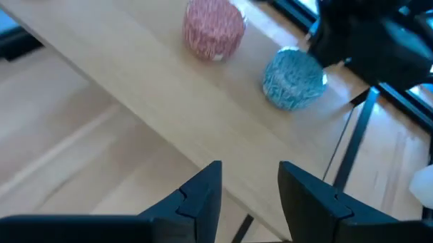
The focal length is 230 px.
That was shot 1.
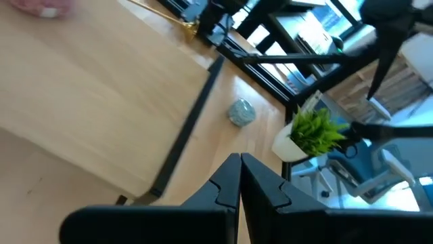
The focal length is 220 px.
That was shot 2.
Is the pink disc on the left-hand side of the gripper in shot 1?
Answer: Yes.
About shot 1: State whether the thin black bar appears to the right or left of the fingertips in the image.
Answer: right
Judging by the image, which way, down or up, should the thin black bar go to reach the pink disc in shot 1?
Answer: up
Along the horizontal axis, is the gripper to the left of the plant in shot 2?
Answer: Yes.
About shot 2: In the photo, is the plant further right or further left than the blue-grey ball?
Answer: right
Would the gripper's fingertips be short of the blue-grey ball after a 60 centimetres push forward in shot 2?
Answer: No.
